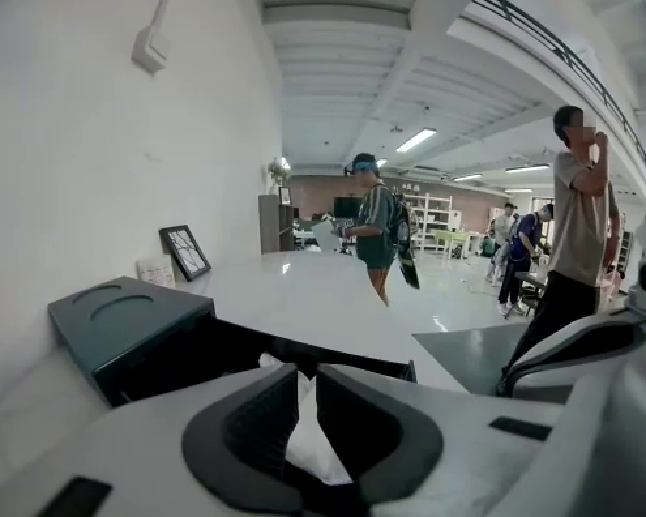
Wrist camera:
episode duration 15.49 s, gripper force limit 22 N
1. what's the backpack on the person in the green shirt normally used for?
carrying belongings
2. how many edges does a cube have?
12 edges
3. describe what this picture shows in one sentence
A gripper holds something white near a pale counter with a dark box on it, while several people stand in a bright, white-ceilinged room behind.
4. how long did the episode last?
15.49 s
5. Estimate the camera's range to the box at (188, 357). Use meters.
0.17
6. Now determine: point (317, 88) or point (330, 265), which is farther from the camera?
point (317, 88)
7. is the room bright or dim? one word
Bright
